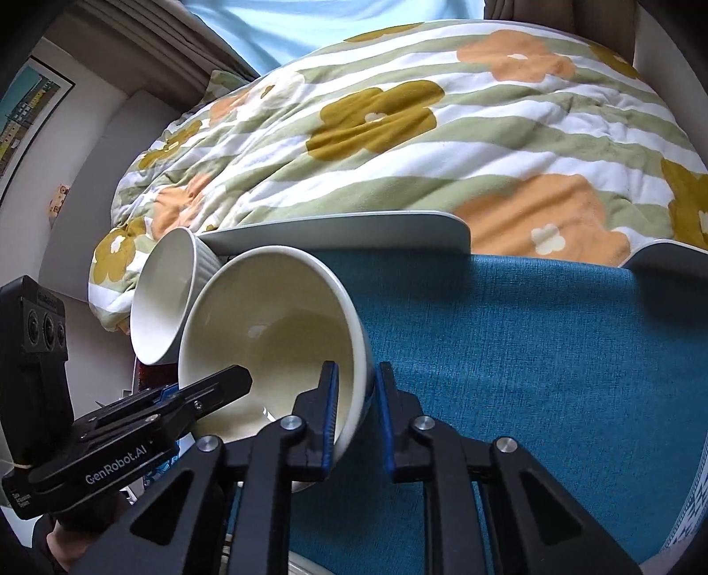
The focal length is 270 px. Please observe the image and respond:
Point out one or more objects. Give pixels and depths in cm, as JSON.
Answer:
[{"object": "blue cloth", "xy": [552, 354], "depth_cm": 10.4}]

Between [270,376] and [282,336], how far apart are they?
0.025m

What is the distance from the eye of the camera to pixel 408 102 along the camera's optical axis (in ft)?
1.330

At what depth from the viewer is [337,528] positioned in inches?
4.89

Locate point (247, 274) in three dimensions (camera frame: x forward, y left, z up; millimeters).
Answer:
(128, 53, 13)

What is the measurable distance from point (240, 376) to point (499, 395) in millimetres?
132

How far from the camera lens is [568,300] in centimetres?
10.4

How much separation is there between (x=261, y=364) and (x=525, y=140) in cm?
44.1

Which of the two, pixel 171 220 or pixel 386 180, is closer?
pixel 386 180

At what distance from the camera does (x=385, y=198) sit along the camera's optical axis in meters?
0.351

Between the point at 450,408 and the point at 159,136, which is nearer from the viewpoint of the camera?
the point at 450,408

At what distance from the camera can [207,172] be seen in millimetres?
624

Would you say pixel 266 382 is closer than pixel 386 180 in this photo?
Yes

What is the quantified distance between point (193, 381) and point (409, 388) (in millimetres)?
118

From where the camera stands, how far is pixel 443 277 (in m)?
0.135

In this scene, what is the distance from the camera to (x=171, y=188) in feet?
2.137

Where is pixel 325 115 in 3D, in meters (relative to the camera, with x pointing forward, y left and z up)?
(0.465, 0.059, 0.382)

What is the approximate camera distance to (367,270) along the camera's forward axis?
6.05 inches
